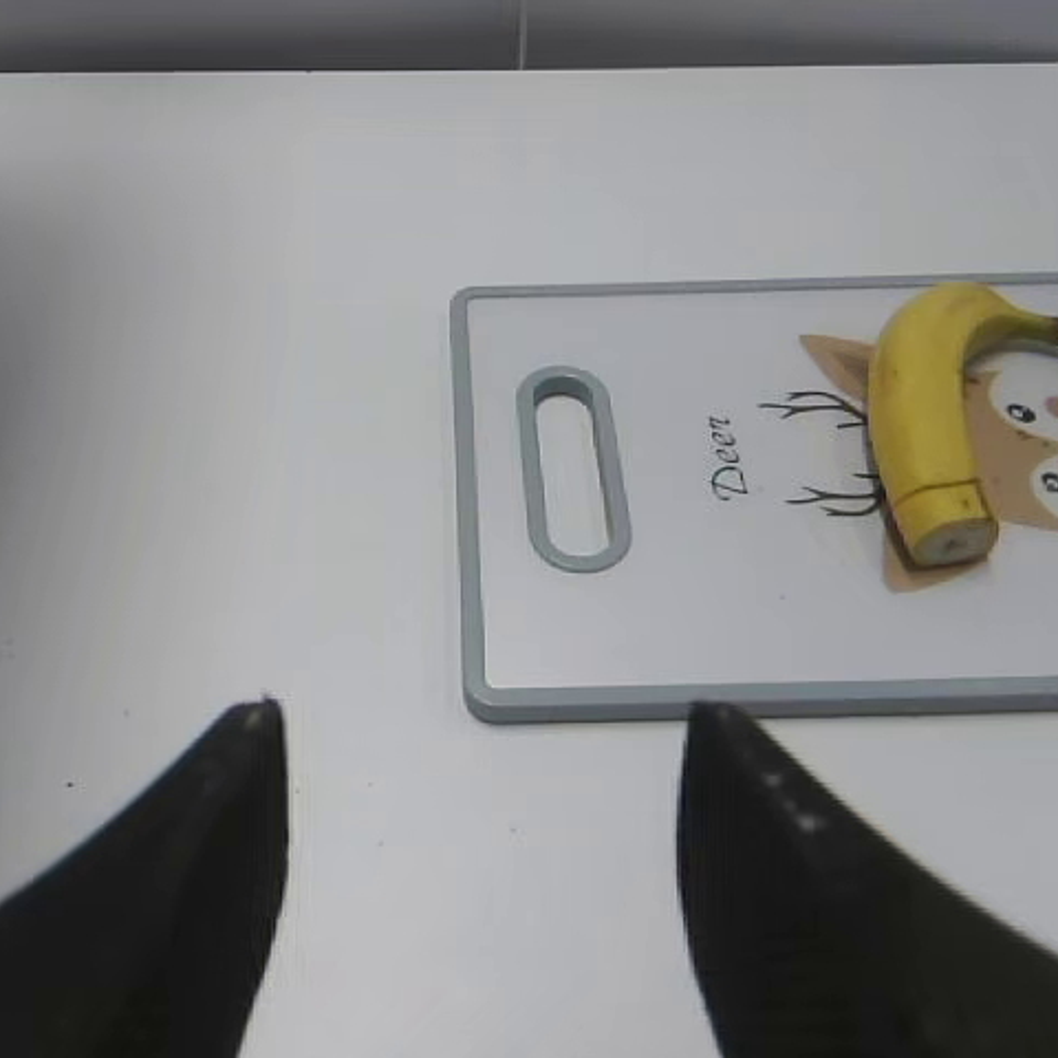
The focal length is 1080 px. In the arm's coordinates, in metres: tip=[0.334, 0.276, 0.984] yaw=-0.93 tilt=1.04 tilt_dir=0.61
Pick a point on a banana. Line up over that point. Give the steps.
Banana: at (948, 325)
Where the gripper would land: below the picture
Error right in the picture ≈ 0.207 m
Error up in the picture ≈ 0.291 m
Picture right, in the arm's axes = (cos(yaw), sin(yaw)) = (cos(-0.93), sin(-0.93)) = (0.598, -0.802)
Picture up, in the arm's axes = (-sin(yaw), cos(yaw)) = (0.802, 0.598)
Move = error right × picture right + error up × picture up = 0.207 × (0.598, -0.802) + 0.291 × (0.802, 0.598) = (0.357, 0.008) m
Target = tip + move = (0.334, 0.276) + (0.357, 0.008) = (0.691, 0.284) m
Distance to move = √(0.357² + 0.008²) = 0.357 m
Lined up before the move (within 0.02 m)? 0.357 ≥ 0.02, so no
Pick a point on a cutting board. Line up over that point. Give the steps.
Cutting board: at (743, 574)
Where the gripper would land: below the picture
Error right in the picture ≈ 0.116 m
Error up in the picture ≈ 0.186 m
Picture right, in the arm's axes = (cos(yaw), sin(yaw)) = (cos(-0.93), sin(-0.93)) = (0.598, -0.802)
Picture up, in the arm's axes = (-sin(yaw), cos(yaw)) = (0.802, 0.598)
Move = error right × picture right + error up × picture up = 0.116 × (0.598, -0.802) + 0.186 × (0.802, 0.598) = (0.219, 0.018) m
Target = tip + move = (0.334, 0.276) + (0.219, 0.018) = (0.553, 0.294) m
Distance to move = √(0.219² + 0.018²) = 0.220 m
Lined up before the move (within 0.02 m)? 0.220 ≥ 0.02, so no
